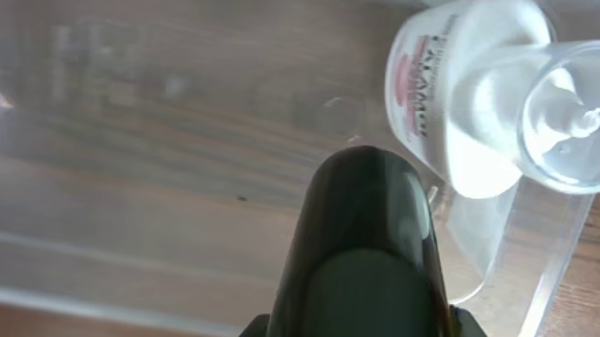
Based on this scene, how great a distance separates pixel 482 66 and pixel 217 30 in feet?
0.475

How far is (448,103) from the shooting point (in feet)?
0.411

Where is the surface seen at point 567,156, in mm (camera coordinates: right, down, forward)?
(54, -2, 84)

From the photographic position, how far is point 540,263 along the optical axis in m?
0.242

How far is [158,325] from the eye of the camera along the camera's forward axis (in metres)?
0.268

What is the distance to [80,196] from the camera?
0.817 feet

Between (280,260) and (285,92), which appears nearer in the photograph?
(285,92)

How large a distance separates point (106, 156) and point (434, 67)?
18.1cm

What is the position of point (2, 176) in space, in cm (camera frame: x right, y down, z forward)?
(-15.8, 0.4, 24.9)

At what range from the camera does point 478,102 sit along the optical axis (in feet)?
0.355

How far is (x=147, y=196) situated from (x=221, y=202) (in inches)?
1.57

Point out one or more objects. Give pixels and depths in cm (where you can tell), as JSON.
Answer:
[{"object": "dark glossy bottle", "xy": [362, 247]}, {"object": "clear cup cap", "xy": [521, 95]}, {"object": "container", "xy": [108, 95], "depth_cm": 23.3}]

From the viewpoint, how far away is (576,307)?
0.248 metres

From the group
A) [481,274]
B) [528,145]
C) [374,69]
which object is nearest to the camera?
[528,145]

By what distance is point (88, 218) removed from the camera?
252 mm

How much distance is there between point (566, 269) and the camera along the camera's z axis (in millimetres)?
242

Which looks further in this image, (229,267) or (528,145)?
(229,267)

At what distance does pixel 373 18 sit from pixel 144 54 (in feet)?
0.373
